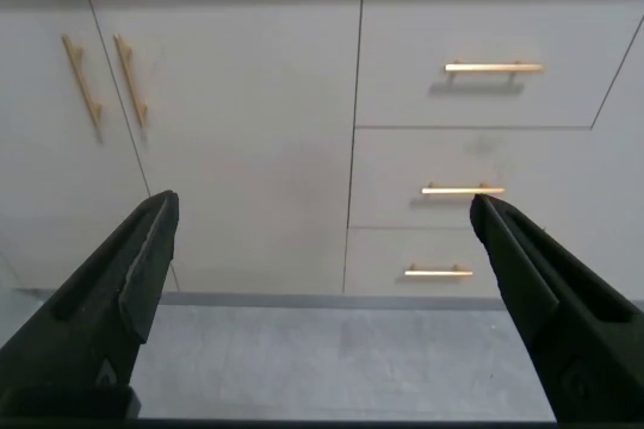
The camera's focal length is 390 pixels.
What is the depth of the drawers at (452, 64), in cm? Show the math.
Real size ≈ 37.0 cm
Edge pixels: (360, 65), (618, 64)
Size in pixels = √((618 - 360)² + (65 - 64)²) = 258 px
Distance from the camera = focal length · real size / size in pixels = 390 · 37.0 / 258 = 55.9 cm
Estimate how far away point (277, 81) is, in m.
0.591
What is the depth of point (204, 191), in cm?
72.6
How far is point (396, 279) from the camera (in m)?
0.833
